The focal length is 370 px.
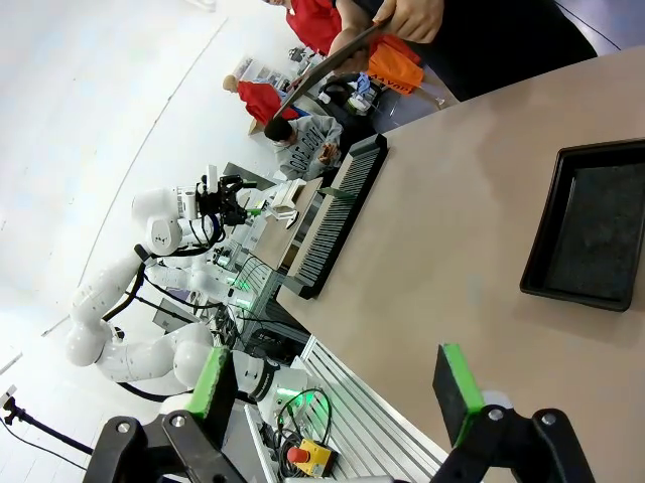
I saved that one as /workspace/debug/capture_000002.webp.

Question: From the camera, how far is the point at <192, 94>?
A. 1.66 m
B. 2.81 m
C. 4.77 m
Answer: C. 4.77 m

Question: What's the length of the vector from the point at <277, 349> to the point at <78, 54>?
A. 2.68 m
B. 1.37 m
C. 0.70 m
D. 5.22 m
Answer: D. 5.22 m

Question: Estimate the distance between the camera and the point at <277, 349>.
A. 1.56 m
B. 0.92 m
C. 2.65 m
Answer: C. 2.65 m

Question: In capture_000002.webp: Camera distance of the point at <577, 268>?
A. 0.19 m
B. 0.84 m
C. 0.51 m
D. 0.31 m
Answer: D. 0.31 m

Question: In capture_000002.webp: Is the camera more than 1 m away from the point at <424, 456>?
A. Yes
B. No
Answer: B. No

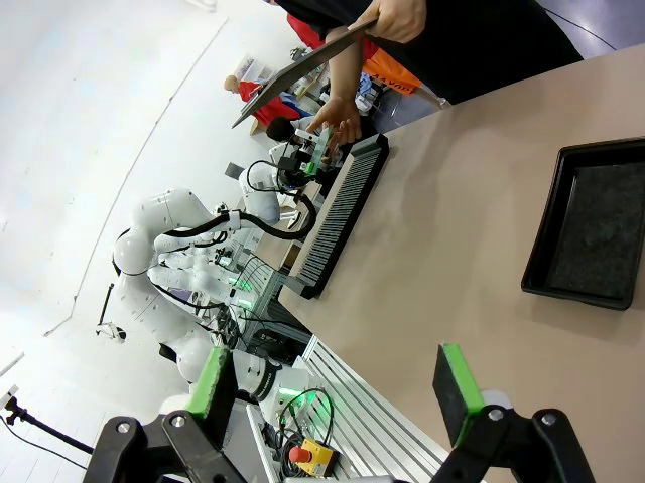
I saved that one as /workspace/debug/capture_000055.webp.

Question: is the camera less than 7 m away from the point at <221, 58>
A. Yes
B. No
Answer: A. Yes

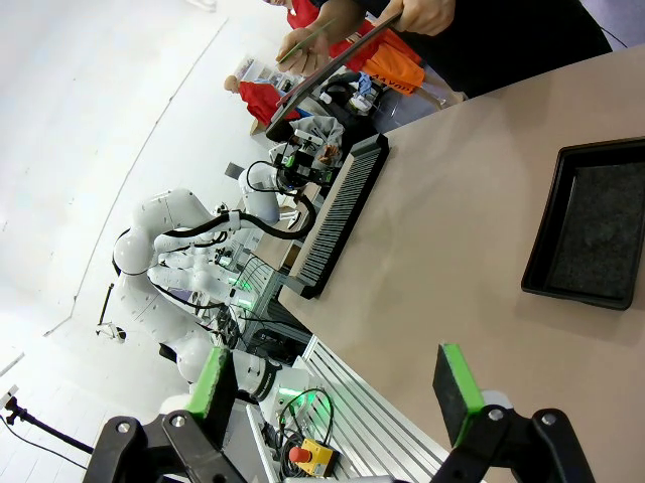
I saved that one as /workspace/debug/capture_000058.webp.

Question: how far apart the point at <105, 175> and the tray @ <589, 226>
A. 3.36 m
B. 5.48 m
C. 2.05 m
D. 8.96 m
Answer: B. 5.48 m

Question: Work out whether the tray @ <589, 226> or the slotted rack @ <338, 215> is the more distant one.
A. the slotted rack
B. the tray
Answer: A. the slotted rack

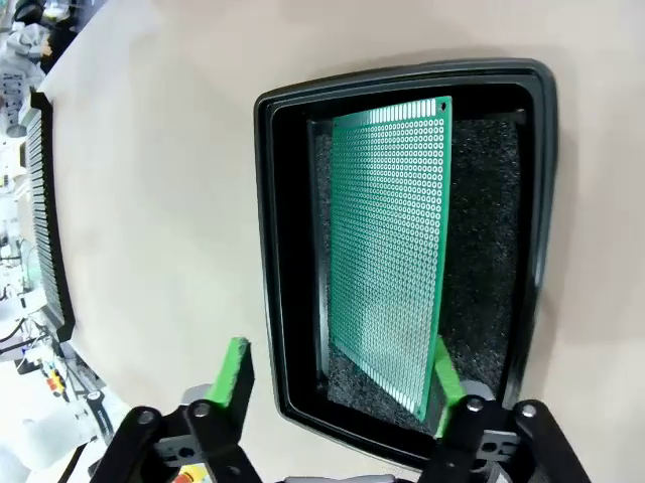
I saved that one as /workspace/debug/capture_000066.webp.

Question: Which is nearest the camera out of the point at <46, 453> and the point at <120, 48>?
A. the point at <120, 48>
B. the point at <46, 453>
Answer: A. the point at <120, 48>

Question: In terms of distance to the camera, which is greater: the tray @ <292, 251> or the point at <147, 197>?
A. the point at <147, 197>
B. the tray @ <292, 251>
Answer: A. the point at <147, 197>

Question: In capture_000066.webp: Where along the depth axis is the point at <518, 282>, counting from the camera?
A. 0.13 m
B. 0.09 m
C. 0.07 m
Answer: A. 0.13 m

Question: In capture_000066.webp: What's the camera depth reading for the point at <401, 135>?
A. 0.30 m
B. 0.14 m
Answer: B. 0.14 m

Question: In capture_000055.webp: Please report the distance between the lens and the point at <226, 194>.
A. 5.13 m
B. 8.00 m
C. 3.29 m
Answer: A. 5.13 m

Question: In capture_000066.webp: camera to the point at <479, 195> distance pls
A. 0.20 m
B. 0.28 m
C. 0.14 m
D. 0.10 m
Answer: C. 0.14 m

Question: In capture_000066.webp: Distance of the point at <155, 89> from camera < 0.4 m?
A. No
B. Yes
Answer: B. Yes

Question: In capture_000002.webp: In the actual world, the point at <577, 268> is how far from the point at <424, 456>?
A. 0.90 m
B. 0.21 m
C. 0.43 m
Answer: C. 0.43 m

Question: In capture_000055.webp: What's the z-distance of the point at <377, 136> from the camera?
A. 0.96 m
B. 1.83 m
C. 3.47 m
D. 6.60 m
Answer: A. 0.96 m

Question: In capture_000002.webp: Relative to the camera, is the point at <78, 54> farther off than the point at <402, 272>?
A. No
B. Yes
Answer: B. Yes

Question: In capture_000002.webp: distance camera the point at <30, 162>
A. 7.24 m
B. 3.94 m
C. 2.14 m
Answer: B. 3.94 m

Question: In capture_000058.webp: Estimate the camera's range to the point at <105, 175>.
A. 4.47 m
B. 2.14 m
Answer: A. 4.47 m

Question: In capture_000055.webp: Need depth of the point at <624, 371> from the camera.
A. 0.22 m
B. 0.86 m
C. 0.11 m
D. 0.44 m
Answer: A. 0.22 m

